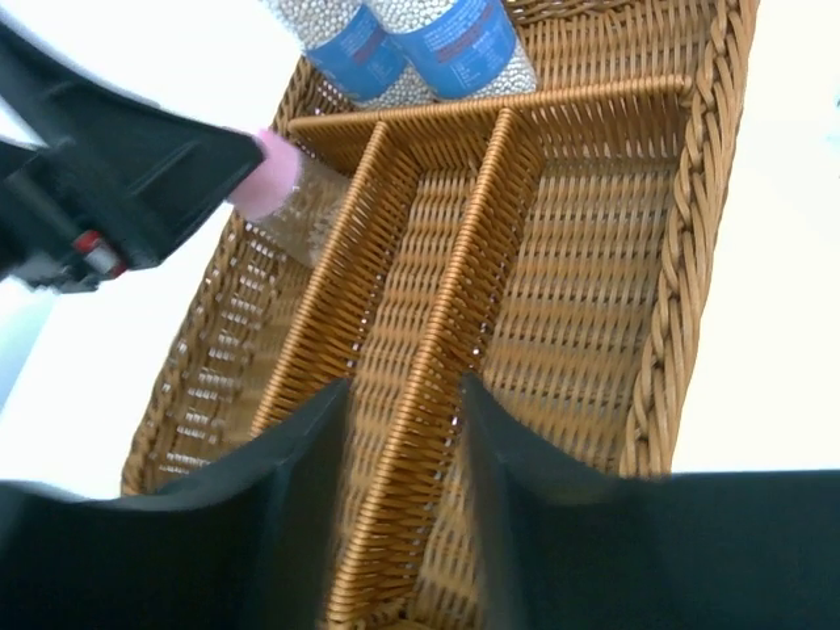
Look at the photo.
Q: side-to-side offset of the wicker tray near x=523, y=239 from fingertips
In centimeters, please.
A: 6.2 cm right
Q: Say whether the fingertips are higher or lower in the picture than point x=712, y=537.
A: higher
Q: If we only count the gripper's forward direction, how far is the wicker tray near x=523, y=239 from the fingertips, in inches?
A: 5.3 in
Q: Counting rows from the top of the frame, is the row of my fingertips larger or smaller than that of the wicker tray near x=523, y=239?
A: larger
